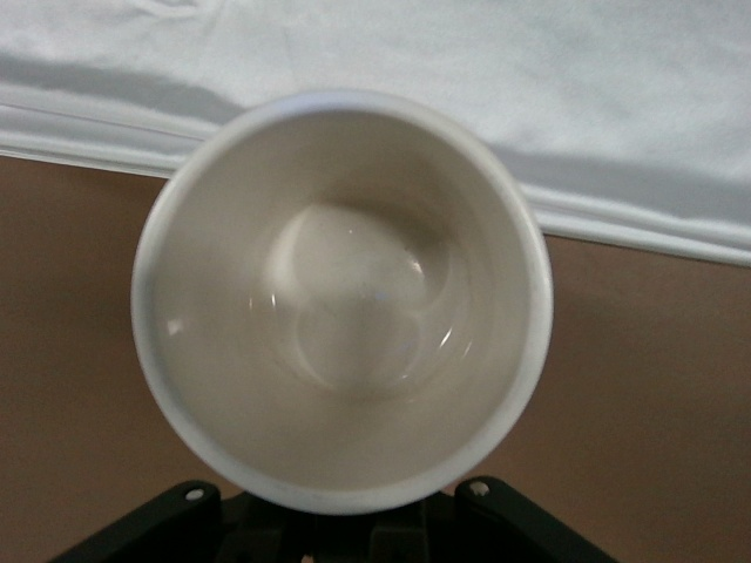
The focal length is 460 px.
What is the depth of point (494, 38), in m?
0.30
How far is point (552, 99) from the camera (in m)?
0.29
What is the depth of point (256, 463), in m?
0.11
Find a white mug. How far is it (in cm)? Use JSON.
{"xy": [343, 286], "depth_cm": 17.6}
